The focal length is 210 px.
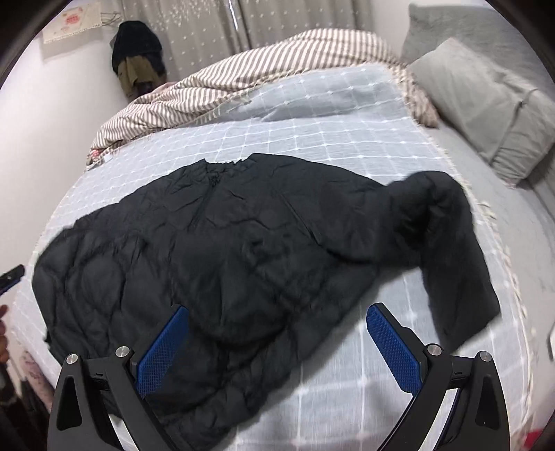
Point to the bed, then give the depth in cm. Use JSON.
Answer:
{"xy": [347, 146], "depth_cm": 47.0}

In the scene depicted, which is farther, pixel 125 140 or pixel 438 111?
pixel 125 140

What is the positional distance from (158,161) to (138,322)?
0.596m

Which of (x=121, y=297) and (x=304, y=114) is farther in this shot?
(x=304, y=114)

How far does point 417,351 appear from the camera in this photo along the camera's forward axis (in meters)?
0.063

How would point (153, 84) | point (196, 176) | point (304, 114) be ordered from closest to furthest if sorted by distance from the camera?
point (196, 176)
point (304, 114)
point (153, 84)

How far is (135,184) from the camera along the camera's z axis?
1.781ft

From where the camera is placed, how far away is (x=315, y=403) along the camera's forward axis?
0.647ft

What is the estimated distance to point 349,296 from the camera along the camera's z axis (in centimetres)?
22.9

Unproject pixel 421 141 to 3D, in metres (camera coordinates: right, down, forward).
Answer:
(0.405, -0.282, 0.445)

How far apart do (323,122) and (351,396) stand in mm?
671

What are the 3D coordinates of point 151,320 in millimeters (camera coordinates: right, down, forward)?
(-130, 81, 187)

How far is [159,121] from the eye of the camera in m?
0.745

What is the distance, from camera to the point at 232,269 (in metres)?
0.225

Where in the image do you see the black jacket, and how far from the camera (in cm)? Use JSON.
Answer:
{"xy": [242, 263], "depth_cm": 24.1}

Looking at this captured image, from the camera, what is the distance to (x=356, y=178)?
37.4cm

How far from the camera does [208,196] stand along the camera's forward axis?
0.403 meters

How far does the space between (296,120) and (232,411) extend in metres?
0.730

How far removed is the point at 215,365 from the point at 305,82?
0.772 metres
